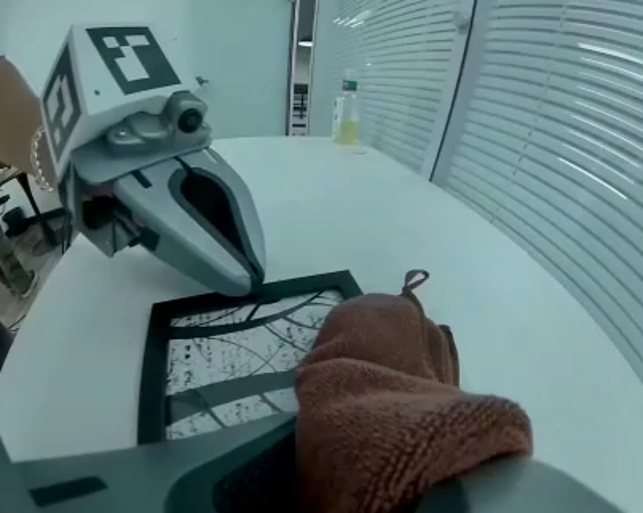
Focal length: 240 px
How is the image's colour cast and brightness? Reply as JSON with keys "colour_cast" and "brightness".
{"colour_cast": "blue-green", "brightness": "bright"}
Find the depth of pixel (236, 228). I need it in meters.
approximately 0.166 meters
Tell me the distance between the camera and the white table at (517, 306). I need it in meters.
approximately 0.202 meters
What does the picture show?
A gripper with black-and-white markers reaches toward a dark-framed picture on a white table, while a brown cloth is held in front of the camera.
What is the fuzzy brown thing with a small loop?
A cloth or towel
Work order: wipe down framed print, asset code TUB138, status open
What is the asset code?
The asset code is TUB138.
